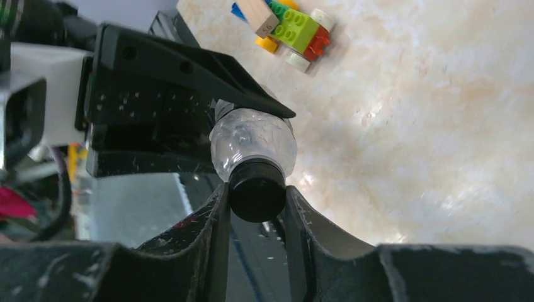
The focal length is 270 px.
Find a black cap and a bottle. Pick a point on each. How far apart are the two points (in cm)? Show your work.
Black cap: at (256, 180), depth ~ 13.0 cm
Bottle: at (252, 141), depth ~ 15.8 cm
Offset across the image ~ 2.0 cm
Depth offset = 15.8 - 13.0 = 2.8 cm
Distance = sqrt(offset across the image**2 + depth offset**2) = sqrt(2.0**2 + 2.8**2) = 3.4 cm
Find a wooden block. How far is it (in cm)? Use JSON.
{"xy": [262, 20], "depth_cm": 27.0}
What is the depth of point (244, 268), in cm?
31.4
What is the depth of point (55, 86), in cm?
15.1
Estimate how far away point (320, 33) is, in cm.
27.4
